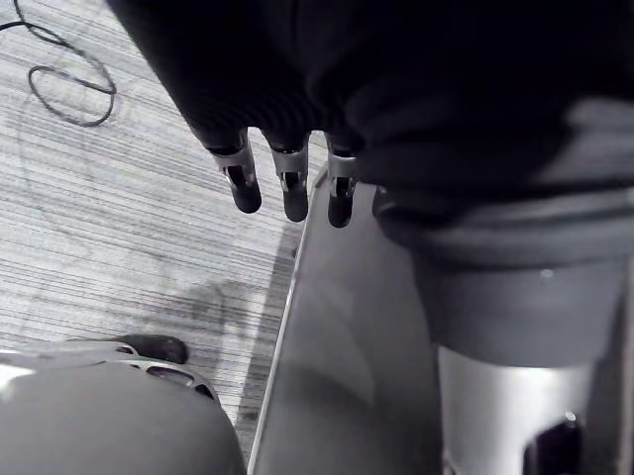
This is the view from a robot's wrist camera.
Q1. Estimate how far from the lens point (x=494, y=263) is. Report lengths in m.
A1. 0.064 metres

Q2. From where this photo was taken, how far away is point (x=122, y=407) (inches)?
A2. 6.4 inches

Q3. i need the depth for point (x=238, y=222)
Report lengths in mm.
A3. 581 millimetres

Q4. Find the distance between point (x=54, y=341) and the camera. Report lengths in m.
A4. 0.476 metres

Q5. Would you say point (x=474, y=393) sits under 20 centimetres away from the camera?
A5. yes

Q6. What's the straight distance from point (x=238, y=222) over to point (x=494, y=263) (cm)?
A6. 55.9 centimetres

